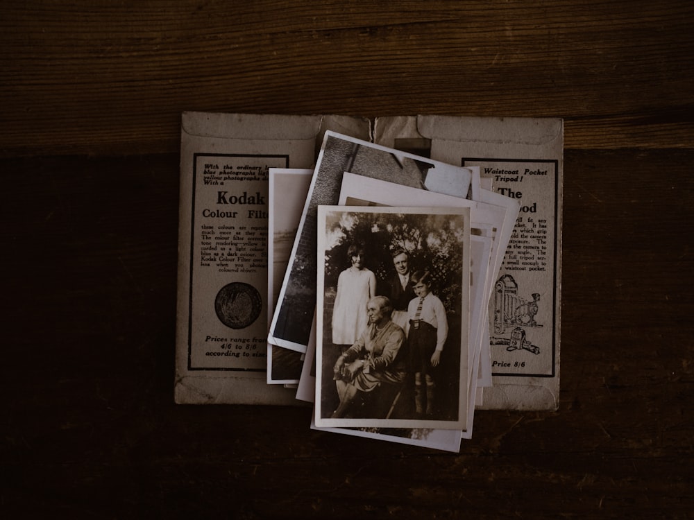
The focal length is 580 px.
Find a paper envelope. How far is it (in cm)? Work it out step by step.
Position in the image: (528, 246)
Endpoints: (480, 117), (549, 408)
Size in the image = sqrt((549 - 480)^2 + (408 - 117)^2) = 299 px
Physical size ≈ 12.1 cm
Depth = focal length * physical size / size in the image = 580 * 12.1 / 299 = 23.5 cm
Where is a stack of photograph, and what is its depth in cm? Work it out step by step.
Position in the image: (384, 289)
Endpoints: (373, 145), (398, 442)
Size in the image = sqrt((398 - 373)^2 + (442 - 145)^2) = 298 px
Physical size ≈ 11.8 cm
Depth = focal length * physical size / size in the image = 580 * 11.8 / 298 = 23.0 cm
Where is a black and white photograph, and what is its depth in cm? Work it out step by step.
Position in the image: (327, 193)
Endpoints: (269, 333), (398, 152)
Size in the image = sqrt((398 - 269)^2 + (333 - 152)^2) = 222 px
Physical size ≈ 8.8 cm
Depth = focal length * physical size / size in the image = 580 * 8.8 / 222 = 23.0 cm
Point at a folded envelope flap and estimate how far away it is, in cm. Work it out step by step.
Position in the image: (491, 129)
Endpoints: (416, 126), (562, 132)
Size in the image = sqrt((562 - 416)^2 + (132 - 126)^2) = 146 px
Physical size ≈ 5.9 cm
Depth = focal length * physical size / size in the image = 580 * 5.9 / 146 = 23.4 cm
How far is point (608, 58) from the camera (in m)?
0.23
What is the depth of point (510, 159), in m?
0.23
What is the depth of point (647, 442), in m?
0.24
